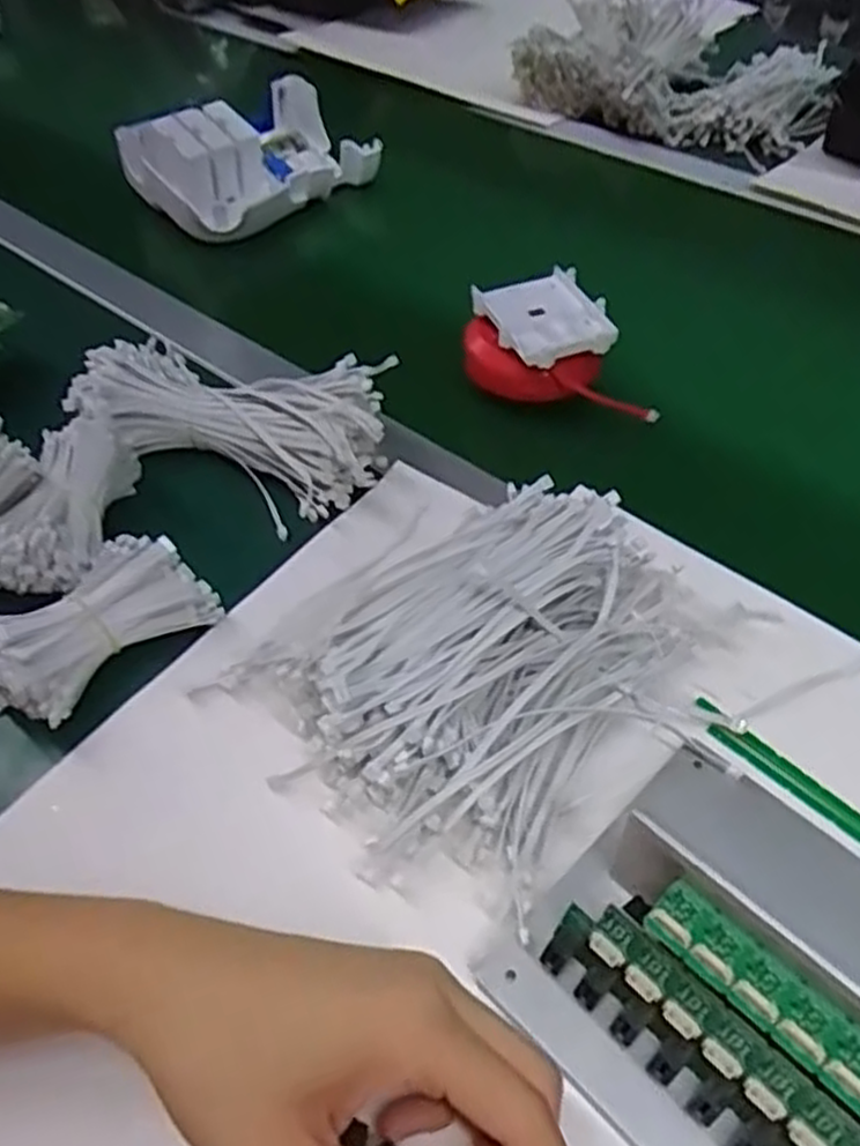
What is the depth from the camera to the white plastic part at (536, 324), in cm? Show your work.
Opposite edges: (471, 288), (617, 338)
True size across the view ≈ 9.5 cm
Size in pixels = √((617 − 471)² + (338 − 288)²) = 154 px
Focal length ≈ 870 px
Depth = focal length × true size ÷ size in pixels = 870 × 9.5 ÷ 154 = 53.7 cm
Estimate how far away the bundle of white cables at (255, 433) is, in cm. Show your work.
Opposite edges: (63, 406), (384, 429)
True size across the view ≈ 19.2 cm
Size in pixels = √((384 − 63)² + (429 − 406)²) = 322 px
Depth = focal length × true size ÷ size in pixels = 870 × 19.2 ÷ 322 = 51.9 cm
